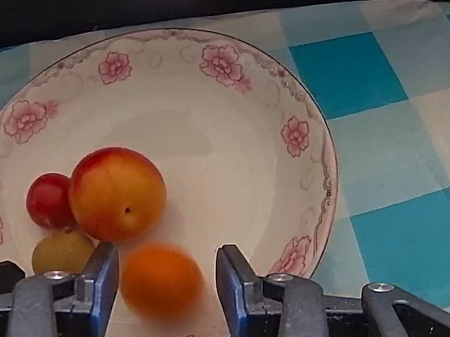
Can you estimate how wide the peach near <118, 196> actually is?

4.3cm

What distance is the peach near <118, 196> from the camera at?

19.5cm

